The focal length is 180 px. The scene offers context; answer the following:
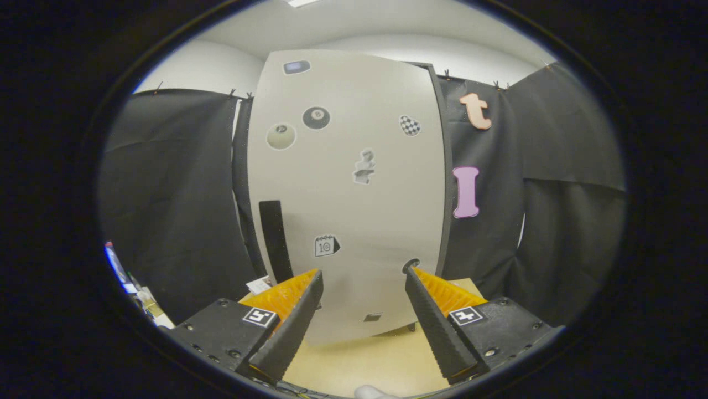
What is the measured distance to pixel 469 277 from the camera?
0.958 meters

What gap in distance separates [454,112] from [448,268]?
108.1cm

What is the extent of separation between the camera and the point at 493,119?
2.500 ft

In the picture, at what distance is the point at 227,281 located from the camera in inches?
34.45

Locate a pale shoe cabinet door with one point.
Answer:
(345, 189)

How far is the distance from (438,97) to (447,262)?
1004mm

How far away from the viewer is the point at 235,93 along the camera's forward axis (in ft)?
2.994

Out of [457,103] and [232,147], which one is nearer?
[457,103]

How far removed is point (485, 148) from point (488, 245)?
0.678m

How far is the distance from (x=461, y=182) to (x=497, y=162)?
0.309 meters

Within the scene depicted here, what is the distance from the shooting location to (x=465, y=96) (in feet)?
2.536

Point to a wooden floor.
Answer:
(364, 360)

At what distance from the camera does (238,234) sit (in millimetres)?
1046

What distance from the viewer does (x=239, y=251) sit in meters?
1.023

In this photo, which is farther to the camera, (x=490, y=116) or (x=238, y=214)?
(x=238, y=214)

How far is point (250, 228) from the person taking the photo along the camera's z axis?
1069mm

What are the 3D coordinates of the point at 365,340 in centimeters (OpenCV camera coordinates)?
(2.1, 51.9, 45.3)

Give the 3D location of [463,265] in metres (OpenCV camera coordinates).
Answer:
(0.658, 0.426, 0.955)

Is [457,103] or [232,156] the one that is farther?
[232,156]
